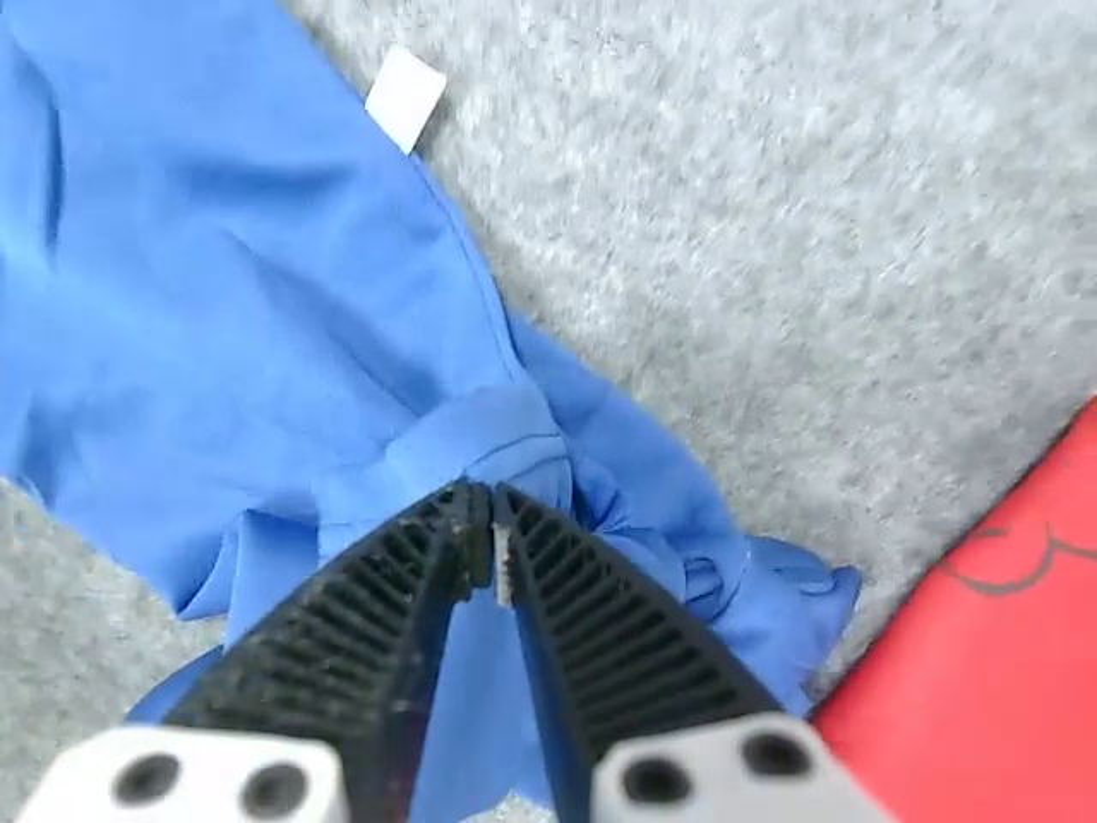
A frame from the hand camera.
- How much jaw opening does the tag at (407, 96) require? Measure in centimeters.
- 1.5 centimeters
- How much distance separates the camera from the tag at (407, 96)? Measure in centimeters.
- 18.2 centimeters
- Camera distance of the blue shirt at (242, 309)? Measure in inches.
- 7.3 inches
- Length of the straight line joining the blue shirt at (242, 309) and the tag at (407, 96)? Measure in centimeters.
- 6.3 centimeters
